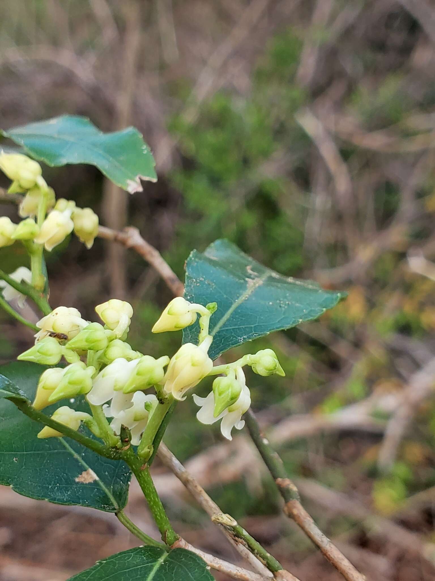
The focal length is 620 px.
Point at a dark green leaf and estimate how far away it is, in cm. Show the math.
Location: (247, 297)
Opposite edges: (186, 286), (336, 304)
Size in pixels = √((336 - 186)² + (304 - 286)²) = 151 px
Real size ≈ 2.5 cm
Distance from the camera = focal length × real size / size in pixels = 620 × 2.5 / 151 = 10.3 cm
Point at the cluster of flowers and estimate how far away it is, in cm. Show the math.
Location: (136, 369)
Opposite edges: (20, 357), (282, 373)
Size in pixels = √((282 - 20)² + (373 - 357)²) = 262 px
Real size ≈ 3.3 cm
Distance from the camera = focal length × real size / size in pixels = 620 × 3.3 / 262 = 7.8 cm
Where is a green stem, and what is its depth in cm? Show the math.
Location: (66, 430)
Opposite edges: (11, 399), (120, 458)
Size in pixels = √((120 - 11)² + (458 - 399)²) = 124 px
Real size ≈ 1.4 cm
Distance from the camera = focal length × real size / size in pixels = 620 × 1.4 / 124 = 7.0 cm
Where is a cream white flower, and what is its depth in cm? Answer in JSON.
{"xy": [228, 413], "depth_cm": 8.2}
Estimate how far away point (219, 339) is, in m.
0.095
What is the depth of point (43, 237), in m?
0.094
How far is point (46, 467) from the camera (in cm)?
9.3
